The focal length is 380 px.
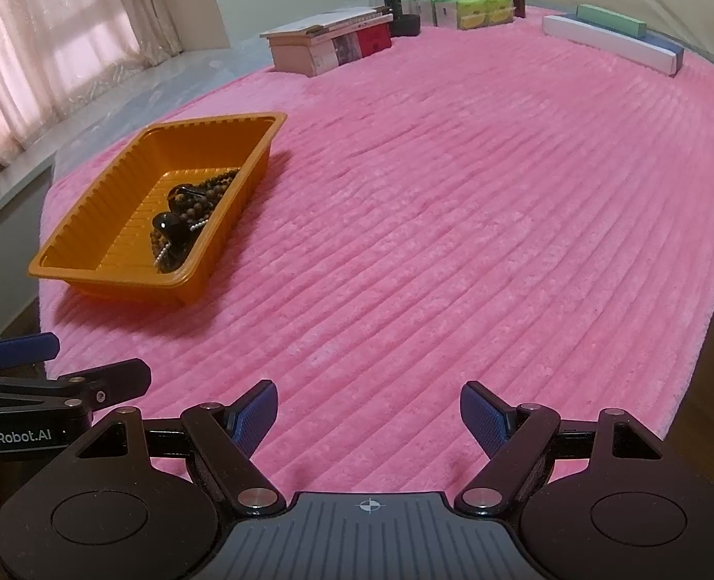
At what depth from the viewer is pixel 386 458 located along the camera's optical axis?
20.0 cm

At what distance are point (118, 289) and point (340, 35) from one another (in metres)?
0.65

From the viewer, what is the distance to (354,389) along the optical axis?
23.2 cm

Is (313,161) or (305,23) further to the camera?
(305,23)

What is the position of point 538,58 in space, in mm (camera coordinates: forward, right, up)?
(597, 356, 464)

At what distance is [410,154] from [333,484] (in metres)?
0.34

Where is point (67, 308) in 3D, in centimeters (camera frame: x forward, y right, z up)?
(32.6, -31.2, -1.9)

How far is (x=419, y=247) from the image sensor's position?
0.30m

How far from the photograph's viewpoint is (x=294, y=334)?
0.27m

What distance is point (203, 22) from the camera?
1.25m

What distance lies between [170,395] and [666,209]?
47.9cm

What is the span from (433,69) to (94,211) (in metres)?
0.58

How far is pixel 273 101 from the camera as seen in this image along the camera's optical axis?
59.6 cm

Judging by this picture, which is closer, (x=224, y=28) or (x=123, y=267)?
(x=123, y=267)

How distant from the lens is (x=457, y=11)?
74.7cm

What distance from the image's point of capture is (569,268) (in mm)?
266

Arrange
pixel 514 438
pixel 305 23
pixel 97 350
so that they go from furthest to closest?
1. pixel 305 23
2. pixel 97 350
3. pixel 514 438

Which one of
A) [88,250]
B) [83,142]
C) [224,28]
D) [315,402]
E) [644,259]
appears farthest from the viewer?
[224,28]

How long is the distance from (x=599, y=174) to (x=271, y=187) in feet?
1.17

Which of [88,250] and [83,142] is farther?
[83,142]

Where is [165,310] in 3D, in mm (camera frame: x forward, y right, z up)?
(304, -167, -17)

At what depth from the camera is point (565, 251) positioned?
278 millimetres

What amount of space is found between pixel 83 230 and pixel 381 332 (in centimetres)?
33.9
